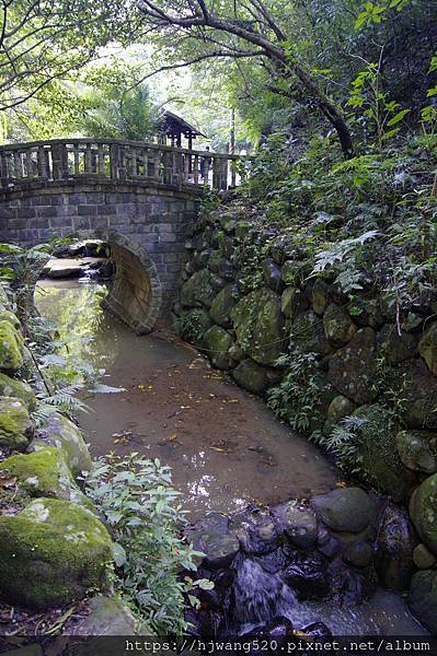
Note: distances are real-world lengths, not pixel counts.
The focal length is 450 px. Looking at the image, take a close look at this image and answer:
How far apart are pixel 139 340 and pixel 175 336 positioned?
0.77m

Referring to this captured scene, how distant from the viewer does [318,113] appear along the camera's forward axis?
370 inches

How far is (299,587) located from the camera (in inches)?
164

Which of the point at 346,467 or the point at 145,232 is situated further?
the point at 145,232

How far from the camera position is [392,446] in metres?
4.66

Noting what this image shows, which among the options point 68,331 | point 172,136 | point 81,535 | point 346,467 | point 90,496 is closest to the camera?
point 81,535

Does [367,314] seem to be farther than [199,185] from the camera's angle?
No

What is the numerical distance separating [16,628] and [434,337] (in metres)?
4.07

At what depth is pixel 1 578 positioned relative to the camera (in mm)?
1679

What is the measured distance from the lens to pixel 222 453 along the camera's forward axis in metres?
5.54

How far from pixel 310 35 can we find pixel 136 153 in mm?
4039

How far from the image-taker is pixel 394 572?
426 centimetres

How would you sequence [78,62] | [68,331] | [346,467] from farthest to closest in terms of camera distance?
[68,331]
[78,62]
[346,467]

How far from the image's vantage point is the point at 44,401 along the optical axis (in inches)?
132

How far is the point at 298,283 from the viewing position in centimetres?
628

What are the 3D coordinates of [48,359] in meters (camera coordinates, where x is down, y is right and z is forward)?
(0.27, -1.47, 3.95)

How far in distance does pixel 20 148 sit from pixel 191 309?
166 inches

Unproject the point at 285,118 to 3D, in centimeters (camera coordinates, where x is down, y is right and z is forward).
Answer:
(-481, 153, 1042)

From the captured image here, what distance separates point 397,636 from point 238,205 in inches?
281

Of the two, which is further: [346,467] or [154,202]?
[154,202]

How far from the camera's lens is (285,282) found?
648 cm

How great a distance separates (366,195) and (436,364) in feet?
8.56

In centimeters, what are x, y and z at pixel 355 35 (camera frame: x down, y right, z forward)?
(-519, 243, 806)
